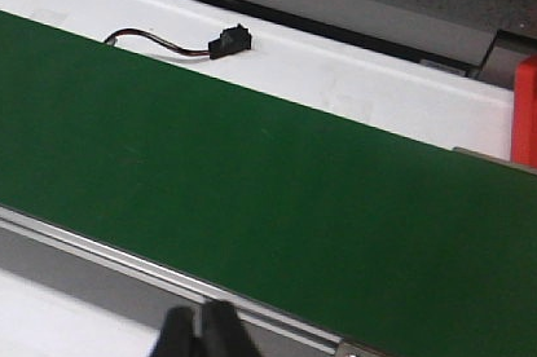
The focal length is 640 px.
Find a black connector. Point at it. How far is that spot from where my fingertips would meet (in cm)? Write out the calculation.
Where the fingertips would meet: at (211, 355), depth: about 11.7 cm
Black connector: at (234, 40), depth: about 54.5 cm
Forward = object depth - fingertip depth = 54.5 - 11.7 = 42.8 cm
Right of the fingertips: about 3.1 cm
Down from the fingertips: about -15.1 cm
Total distance = sqrt(forward^2 + right^2 + down^2) = sqrt(42.8^2 + 3.1^2 + (-15.1)^2) = 45.5 cm
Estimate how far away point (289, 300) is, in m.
0.318
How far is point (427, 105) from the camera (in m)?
0.518
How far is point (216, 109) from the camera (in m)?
0.403
